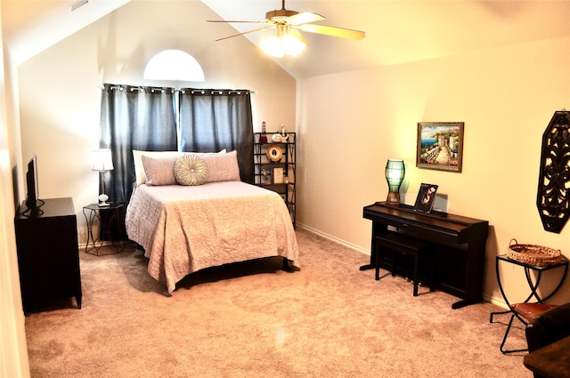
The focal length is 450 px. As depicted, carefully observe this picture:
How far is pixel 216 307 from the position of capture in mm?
3613

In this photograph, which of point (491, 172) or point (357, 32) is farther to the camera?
point (491, 172)

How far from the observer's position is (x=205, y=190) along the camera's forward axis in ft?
14.7

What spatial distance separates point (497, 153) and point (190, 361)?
2.74 m

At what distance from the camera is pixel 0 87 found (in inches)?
84.1

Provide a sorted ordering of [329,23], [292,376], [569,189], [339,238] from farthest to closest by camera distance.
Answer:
[339,238] → [329,23] → [569,189] → [292,376]

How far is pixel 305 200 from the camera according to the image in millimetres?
6234

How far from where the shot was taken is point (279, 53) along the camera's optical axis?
3234 millimetres

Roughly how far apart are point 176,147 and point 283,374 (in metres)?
3.55

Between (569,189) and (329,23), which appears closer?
(569,189)

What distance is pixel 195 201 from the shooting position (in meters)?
4.00

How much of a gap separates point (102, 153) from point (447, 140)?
349 cm

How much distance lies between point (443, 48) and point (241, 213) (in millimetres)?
2274

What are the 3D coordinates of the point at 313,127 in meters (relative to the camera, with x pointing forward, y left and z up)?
(5.89, -0.38, 0.80)

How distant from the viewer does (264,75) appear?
599cm

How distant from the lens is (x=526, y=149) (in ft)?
11.0

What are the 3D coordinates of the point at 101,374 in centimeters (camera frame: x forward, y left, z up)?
(263, 106, -108)

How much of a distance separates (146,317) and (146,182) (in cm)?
187

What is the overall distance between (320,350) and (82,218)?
138 inches

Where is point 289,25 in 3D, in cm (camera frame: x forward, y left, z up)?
(302, -3, 109)

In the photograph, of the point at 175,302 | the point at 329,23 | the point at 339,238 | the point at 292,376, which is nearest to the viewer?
the point at 292,376

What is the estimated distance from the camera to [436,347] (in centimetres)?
296
